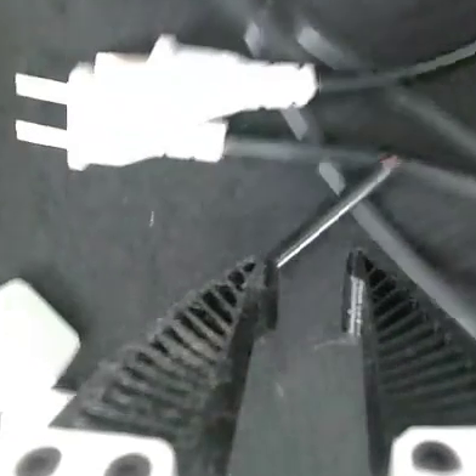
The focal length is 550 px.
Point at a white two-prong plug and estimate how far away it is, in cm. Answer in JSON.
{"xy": [163, 117], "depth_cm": 13.8}
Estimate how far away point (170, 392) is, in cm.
8.8
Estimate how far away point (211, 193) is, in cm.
15.4
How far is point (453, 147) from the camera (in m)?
0.142
